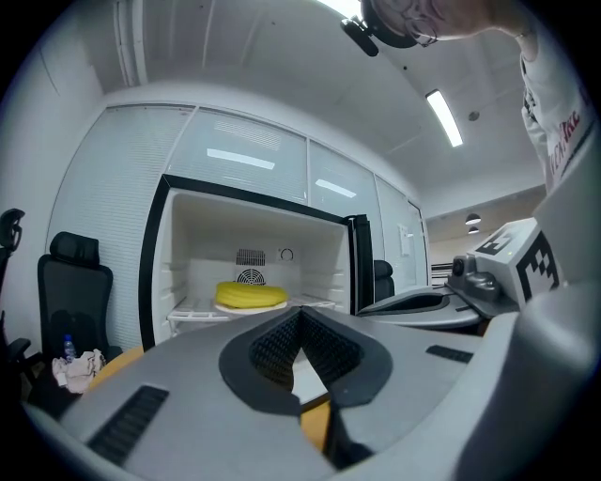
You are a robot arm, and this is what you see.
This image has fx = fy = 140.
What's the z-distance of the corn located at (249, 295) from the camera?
about 24.7 cm
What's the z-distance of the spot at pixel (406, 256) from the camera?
about 189.4 cm
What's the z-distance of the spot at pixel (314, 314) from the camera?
about 9.4 cm
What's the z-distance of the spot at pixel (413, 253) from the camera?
about 207.4 cm
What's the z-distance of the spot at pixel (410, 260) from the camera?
about 197.4 cm
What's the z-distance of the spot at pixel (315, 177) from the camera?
about 122.9 cm
